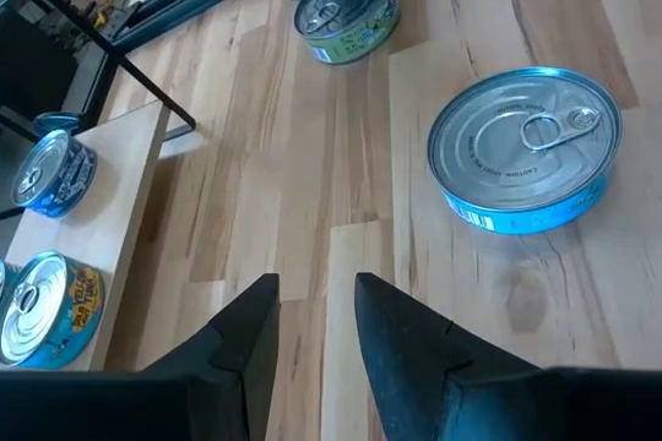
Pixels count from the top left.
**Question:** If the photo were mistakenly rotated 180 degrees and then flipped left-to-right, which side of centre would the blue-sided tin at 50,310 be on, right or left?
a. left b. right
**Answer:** a

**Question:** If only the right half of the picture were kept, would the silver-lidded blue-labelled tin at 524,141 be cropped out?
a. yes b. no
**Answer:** b

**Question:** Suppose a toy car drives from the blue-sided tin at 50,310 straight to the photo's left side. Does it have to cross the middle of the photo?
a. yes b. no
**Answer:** b

